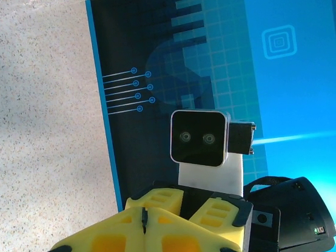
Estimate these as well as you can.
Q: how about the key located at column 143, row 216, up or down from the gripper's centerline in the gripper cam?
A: up
